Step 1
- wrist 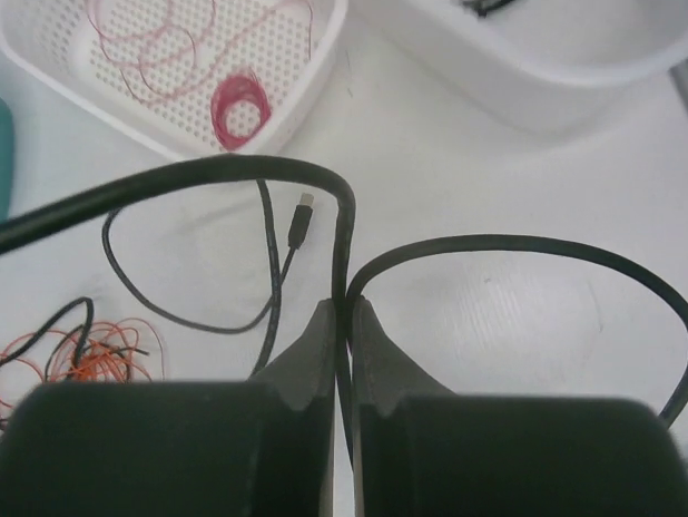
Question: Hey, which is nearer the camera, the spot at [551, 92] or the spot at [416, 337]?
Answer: the spot at [551, 92]

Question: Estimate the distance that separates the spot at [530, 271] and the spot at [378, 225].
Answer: 150mm

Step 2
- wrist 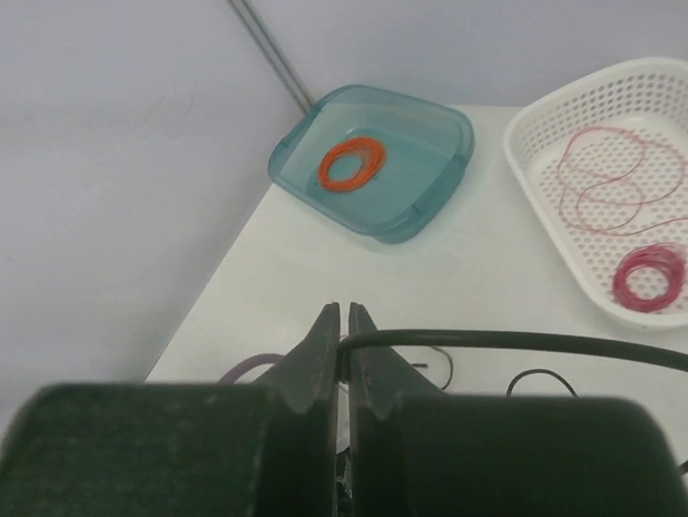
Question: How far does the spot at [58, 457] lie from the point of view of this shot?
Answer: 31mm

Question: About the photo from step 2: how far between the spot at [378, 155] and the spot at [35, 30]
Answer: 553mm

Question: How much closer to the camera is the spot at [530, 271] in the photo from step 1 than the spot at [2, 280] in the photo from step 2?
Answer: 248mm

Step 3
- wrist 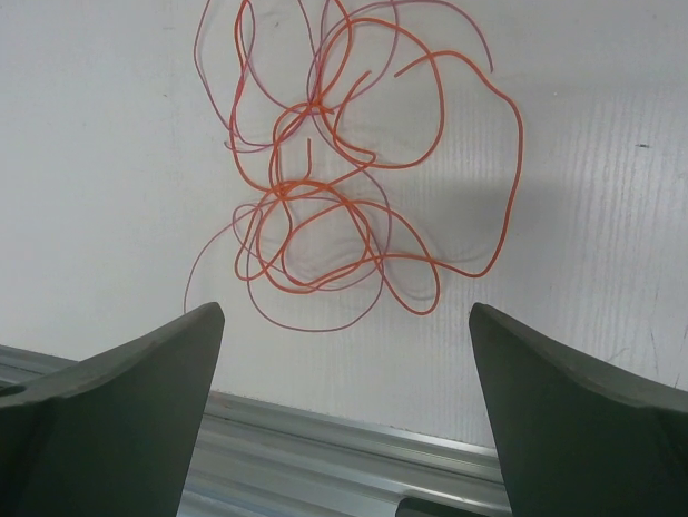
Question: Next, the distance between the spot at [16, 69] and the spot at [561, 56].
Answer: 406mm

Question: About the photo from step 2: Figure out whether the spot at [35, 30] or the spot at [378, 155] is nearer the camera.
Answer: the spot at [35, 30]

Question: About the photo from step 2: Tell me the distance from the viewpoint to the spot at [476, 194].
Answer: 681mm

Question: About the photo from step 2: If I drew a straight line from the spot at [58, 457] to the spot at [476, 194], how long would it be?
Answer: 698mm

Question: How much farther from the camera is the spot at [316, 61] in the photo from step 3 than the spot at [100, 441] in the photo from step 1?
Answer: 228mm

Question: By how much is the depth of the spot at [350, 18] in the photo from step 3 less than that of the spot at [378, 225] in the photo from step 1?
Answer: 187mm

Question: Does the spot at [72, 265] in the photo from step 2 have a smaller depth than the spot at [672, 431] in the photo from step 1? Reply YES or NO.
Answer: NO

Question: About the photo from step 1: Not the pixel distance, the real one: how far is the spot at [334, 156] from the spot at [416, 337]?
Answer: 201mm

